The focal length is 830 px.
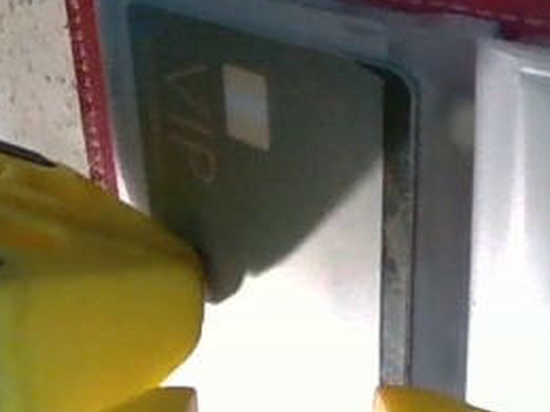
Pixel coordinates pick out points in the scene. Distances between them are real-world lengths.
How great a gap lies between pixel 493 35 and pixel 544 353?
0.128 ft

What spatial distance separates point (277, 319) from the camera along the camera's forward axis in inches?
5.46

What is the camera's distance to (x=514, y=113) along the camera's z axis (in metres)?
0.091

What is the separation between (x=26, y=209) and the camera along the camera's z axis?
0.419 ft

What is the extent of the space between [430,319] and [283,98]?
36mm

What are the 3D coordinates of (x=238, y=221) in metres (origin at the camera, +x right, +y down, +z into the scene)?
(-0.006, 0.002, 0.134)

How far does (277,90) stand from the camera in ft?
0.379

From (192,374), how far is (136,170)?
4.4 cm

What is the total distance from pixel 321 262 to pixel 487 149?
36mm

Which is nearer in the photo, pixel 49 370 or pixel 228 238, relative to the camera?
pixel 49 370

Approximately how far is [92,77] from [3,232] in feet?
0.148

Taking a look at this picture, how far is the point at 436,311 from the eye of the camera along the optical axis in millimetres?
112

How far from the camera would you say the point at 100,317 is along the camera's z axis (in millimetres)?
117

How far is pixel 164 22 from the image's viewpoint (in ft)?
0.418

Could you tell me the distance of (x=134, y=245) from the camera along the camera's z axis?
13.0 cm

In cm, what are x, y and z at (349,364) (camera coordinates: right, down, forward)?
(1.1, 2.4, 13.0)

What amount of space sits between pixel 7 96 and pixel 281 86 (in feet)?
0.314

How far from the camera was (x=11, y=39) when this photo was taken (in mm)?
176

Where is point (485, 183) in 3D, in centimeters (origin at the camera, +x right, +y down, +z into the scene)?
(2.5, -0.3, 9.8)

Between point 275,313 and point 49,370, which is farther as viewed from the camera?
point 275,313
